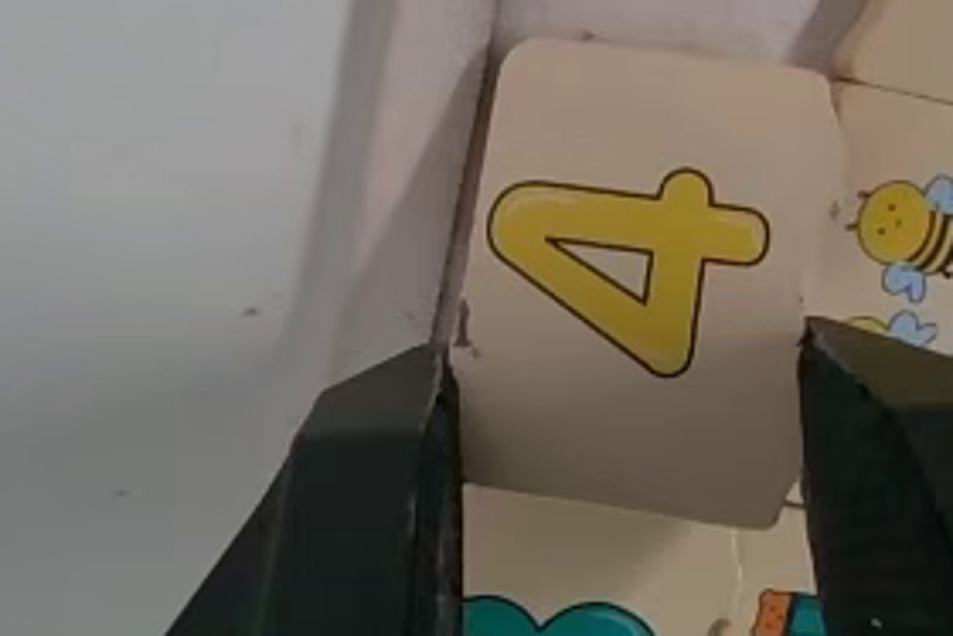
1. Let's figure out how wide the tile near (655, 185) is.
0.025 meters
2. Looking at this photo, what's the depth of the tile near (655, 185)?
0.099 meters
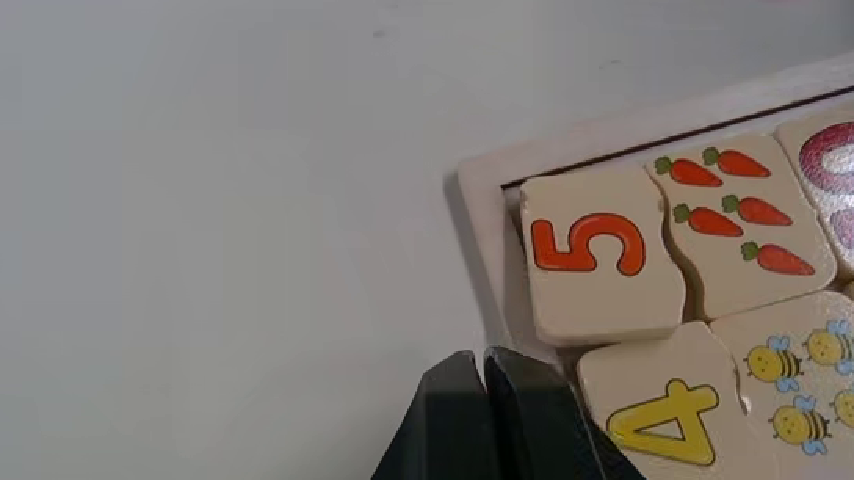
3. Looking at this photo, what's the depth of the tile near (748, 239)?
0.121 meters
